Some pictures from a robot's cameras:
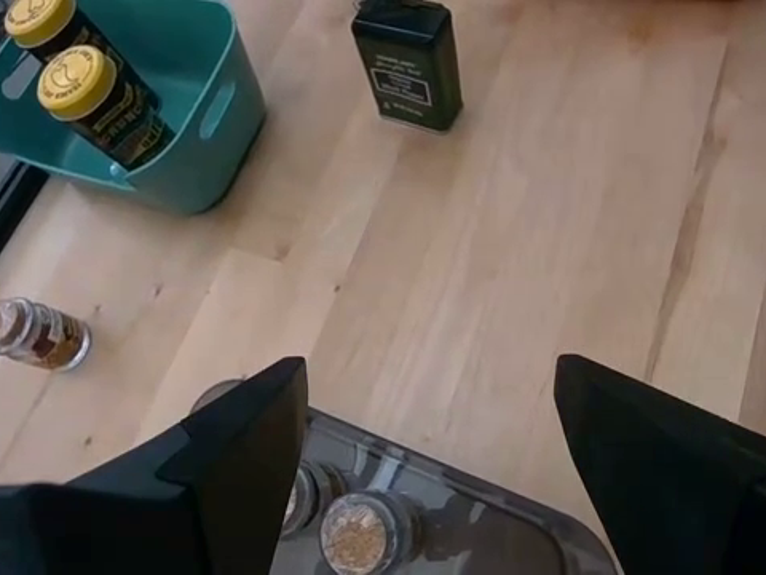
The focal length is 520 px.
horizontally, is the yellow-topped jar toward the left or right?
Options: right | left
left
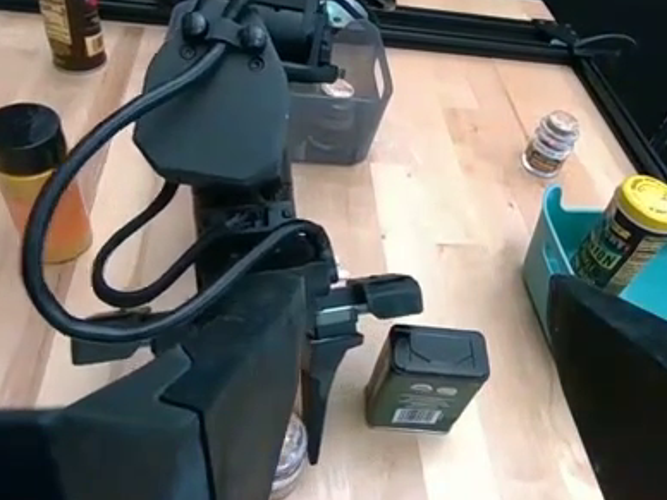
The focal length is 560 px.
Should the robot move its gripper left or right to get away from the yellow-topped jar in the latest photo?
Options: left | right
left
